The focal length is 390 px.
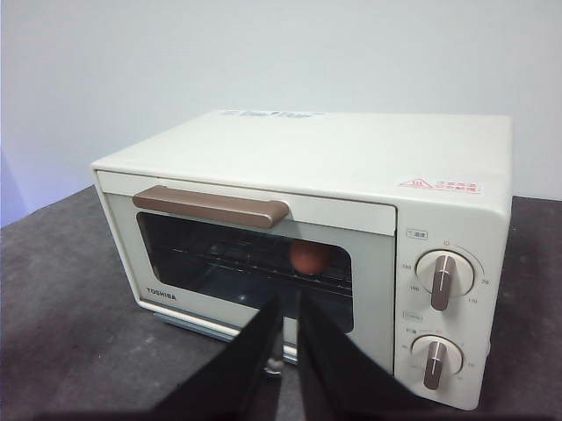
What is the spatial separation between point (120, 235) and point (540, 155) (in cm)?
62.8

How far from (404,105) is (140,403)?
577 mm

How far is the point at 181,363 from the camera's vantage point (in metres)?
0.413

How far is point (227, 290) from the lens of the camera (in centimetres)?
48.1

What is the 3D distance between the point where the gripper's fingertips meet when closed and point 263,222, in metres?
0.162

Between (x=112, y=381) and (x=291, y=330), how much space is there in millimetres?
190

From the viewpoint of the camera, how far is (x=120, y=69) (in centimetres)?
84.7

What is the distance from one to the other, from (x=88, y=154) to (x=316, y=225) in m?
0.890

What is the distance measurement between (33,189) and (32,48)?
421mm

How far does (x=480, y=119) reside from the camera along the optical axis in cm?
39.0

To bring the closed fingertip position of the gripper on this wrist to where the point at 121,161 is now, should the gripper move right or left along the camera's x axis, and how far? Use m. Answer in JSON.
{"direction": "left", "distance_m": 0.160}

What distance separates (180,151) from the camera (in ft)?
1.276

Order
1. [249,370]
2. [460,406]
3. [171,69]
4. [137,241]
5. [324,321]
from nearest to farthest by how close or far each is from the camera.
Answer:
[249,370], [324,321], [460,406], [137,241], [171,69]

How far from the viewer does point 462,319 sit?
27.3cm

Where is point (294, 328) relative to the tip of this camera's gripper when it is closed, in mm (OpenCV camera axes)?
(5, 82, 247)

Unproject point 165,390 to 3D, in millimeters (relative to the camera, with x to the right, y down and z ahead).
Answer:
(-118, 176, 385)

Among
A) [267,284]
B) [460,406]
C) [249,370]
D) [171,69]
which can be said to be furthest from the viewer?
[171,69]

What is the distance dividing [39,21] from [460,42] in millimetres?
860

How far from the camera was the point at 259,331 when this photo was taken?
9.4 cm

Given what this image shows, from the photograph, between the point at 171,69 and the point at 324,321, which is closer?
the point at 324,321

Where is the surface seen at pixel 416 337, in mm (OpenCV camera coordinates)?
(97, 96, 298)

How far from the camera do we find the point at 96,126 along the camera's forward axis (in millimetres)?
949

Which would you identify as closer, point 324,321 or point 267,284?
point 324,321

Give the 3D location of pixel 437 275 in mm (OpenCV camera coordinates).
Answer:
(93, 42, 248)

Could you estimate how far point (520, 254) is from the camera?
53.1cm

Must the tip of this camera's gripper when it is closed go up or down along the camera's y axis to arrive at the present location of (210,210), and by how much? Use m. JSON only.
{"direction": "up", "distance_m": 0.028}

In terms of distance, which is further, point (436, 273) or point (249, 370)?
point (436, 273)
